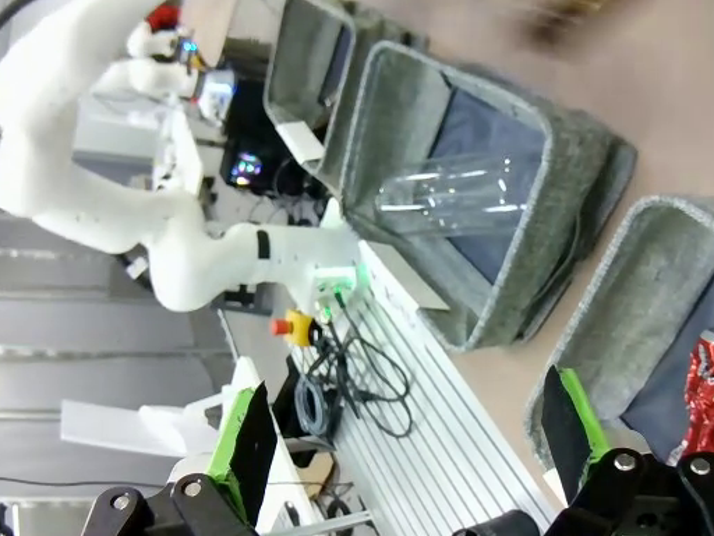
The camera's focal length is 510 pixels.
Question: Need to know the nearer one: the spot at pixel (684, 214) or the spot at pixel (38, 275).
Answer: spot at pixel (684, 214)

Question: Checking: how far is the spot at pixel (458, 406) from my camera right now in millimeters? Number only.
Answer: 743

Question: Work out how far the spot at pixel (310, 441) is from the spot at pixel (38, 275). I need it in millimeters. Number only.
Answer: 3264

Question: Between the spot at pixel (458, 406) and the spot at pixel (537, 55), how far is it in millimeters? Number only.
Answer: 511

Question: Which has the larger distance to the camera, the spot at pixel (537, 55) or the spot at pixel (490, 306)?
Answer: spot at pixel (537, 55)

